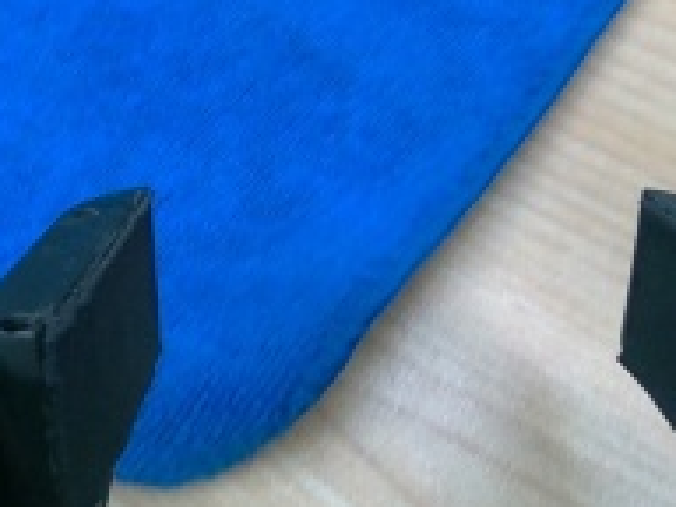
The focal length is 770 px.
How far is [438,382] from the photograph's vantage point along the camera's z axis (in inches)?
5.60

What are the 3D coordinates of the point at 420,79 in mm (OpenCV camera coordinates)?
(18, -38, 166)

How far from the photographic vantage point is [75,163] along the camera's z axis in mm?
160

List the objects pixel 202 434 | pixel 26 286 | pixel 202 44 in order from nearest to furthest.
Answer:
pixel 26 286, pixel 202 434, pixel 202 44

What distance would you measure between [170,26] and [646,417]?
5.06 inches

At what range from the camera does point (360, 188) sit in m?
0.15

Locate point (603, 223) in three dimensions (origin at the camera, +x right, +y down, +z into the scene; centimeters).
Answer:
(5.2, -0.6, 15.2)

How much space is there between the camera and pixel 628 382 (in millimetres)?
140

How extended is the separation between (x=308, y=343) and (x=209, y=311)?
0.02 meters

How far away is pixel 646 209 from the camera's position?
9.2cm

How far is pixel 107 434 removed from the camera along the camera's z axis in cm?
8.0

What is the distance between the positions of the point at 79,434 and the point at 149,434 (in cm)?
6.8

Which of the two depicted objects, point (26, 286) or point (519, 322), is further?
point (519, 322)

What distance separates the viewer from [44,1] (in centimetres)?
17.8

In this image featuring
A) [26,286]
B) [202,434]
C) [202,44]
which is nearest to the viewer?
[26,286]

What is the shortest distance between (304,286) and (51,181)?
59 mm

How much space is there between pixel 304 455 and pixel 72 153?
0.08 meters

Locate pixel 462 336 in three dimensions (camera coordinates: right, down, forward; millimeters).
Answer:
(23, 15, 145)

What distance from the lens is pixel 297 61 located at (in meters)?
0.17

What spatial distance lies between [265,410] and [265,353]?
0.01m

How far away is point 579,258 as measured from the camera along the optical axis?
0.15 meters

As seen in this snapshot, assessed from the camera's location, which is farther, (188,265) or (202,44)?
(202,44)
